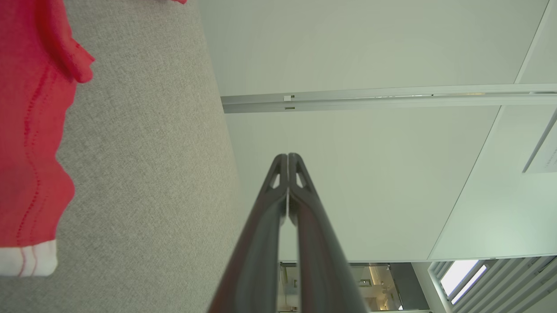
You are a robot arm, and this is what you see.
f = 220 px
From the look of it, the spot at x=518, y=14 is 54 centimetres from the camera.
The range from the camera to the spot at x=461, y=121 is 75 centimetres.
Measured point to point, the spot at x=407, y=38 and the spot at x=518, y=14 are 31 centimetres apart.
In this image, the depth of the spot at x=407, y=38 is roughly 61 centimetres.
Straight-line distance, the spot at x=194, y=99 to the spot at x=54, y=205: 21 centimetres.
